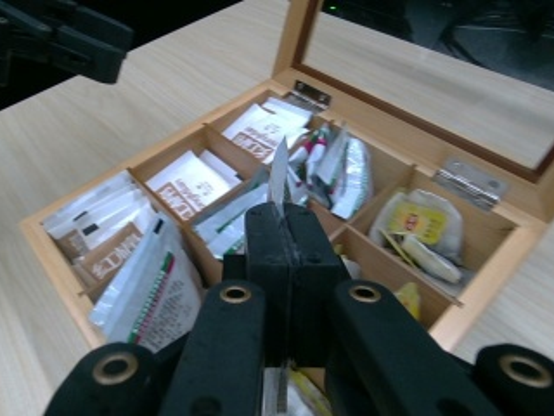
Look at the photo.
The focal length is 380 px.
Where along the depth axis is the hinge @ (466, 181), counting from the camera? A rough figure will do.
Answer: Maybe 24 centimeters.
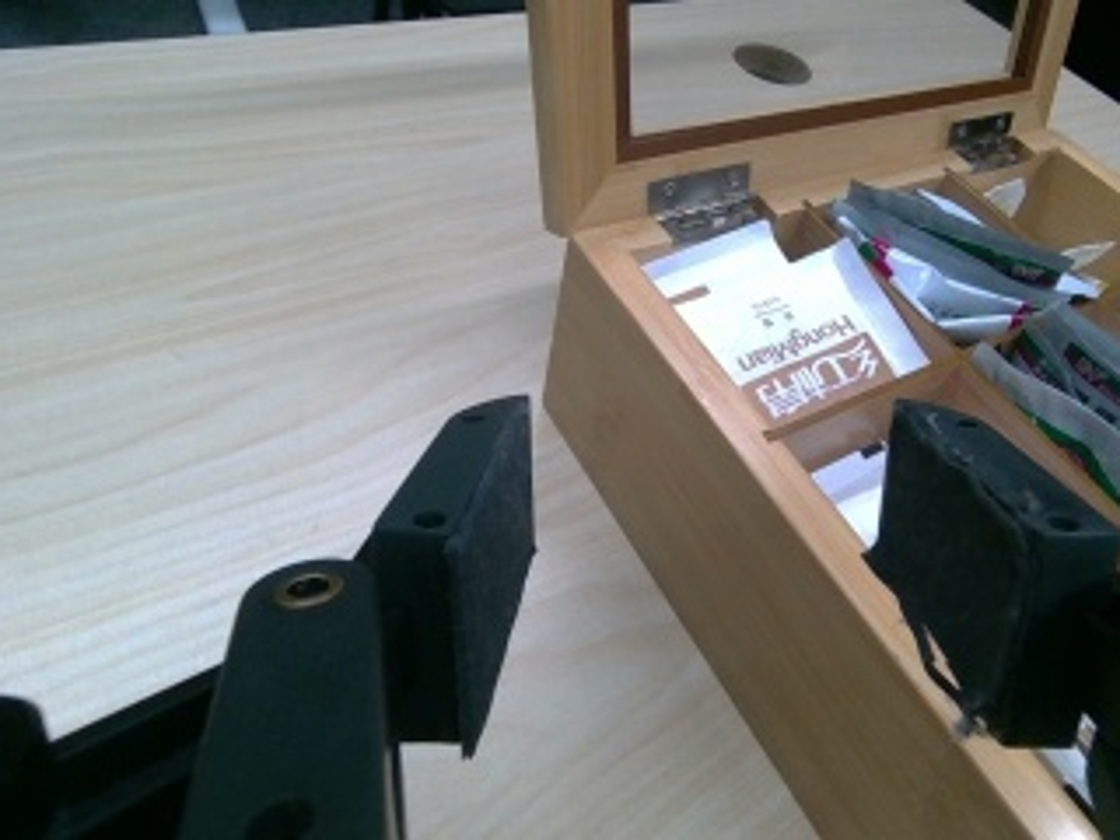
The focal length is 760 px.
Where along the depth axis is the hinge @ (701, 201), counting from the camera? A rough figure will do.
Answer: Maybe 23 centimeters.
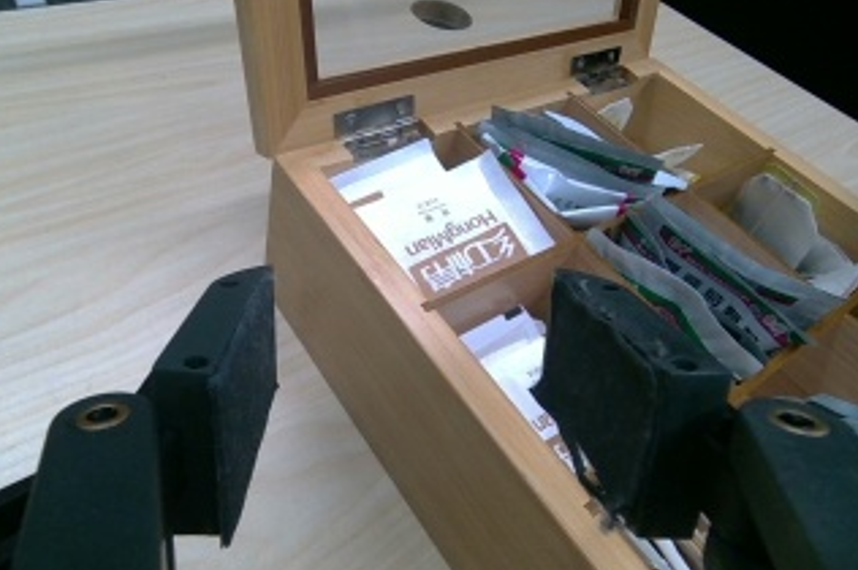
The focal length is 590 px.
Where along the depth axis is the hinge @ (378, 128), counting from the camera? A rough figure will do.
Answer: Maybe 23 centimeters.
